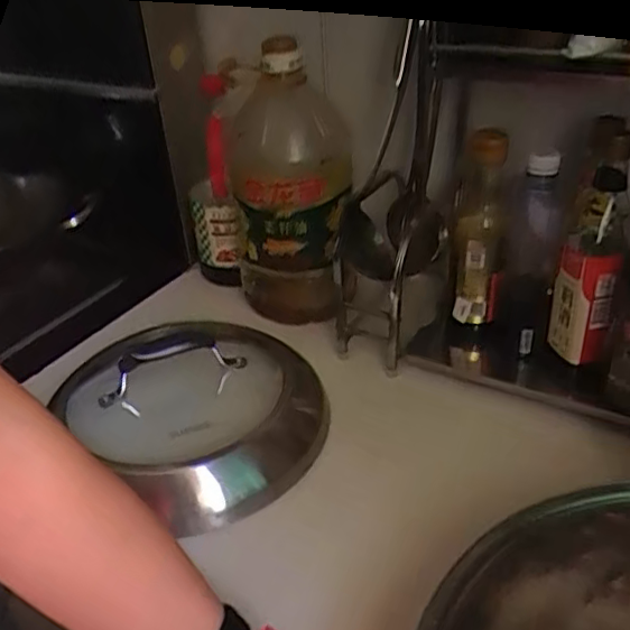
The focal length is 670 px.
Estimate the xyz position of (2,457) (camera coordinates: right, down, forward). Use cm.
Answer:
(-15.2, 7.0, 32.6)

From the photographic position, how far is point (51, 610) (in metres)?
0.354

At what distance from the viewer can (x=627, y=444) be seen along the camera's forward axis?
0.656 metres

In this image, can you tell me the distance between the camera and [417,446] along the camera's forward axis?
0.796 metres

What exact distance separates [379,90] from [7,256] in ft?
1.893

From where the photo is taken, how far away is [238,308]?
3.400ft

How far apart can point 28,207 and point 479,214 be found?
24.25 inches

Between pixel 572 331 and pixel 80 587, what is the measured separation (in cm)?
55.1

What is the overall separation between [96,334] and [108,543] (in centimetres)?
87.6

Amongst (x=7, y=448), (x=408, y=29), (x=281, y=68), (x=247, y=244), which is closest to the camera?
(x=7, y=448)

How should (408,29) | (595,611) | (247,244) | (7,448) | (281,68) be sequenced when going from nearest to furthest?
(7,448) → (595,611) → (408,29) → (281,68) → (247,244)

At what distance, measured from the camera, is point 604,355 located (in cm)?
69.3

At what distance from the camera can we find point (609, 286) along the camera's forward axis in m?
0.655

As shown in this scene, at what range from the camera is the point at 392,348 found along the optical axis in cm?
77.5

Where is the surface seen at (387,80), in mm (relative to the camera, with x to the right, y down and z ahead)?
(76, -245, 699)

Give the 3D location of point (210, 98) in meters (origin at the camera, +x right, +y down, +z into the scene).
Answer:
(-0.136, -0.281, 0.865)

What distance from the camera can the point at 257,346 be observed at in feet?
2.611

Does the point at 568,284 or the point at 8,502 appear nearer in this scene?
the point at 8,502

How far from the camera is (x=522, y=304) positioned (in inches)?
29.43

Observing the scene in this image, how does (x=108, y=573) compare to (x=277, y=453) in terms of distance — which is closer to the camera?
(x=108, y=573)

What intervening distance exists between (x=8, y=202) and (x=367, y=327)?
1.811 feet

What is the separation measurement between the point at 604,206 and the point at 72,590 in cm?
57.2
